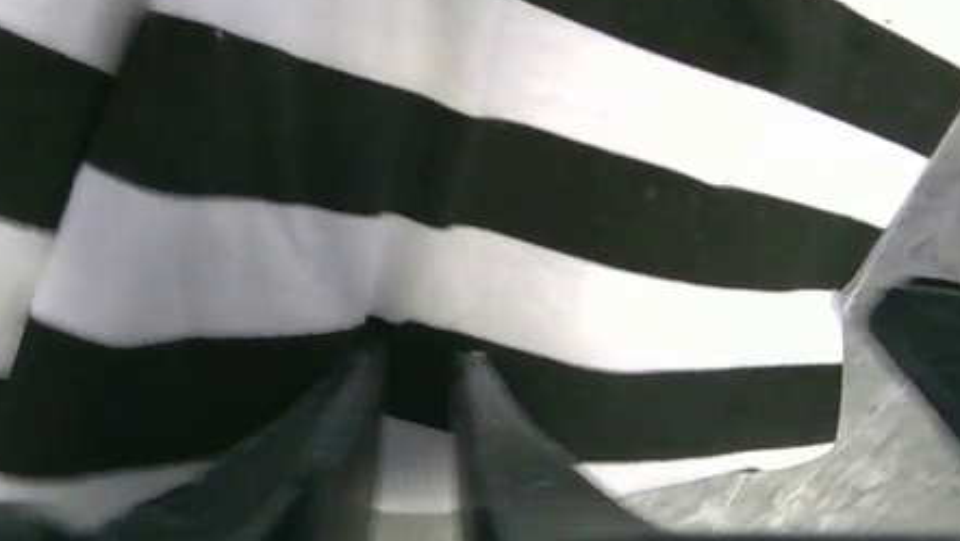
**Verify: TCP axis passes within 0.8 inches of the striped cloth at (561, 57). Return a boolean.**
False

**Determine the axial distance between the fingertips and the striped cloth at (561, 57).**
Roughly 1.5 inches ahead of the tips.

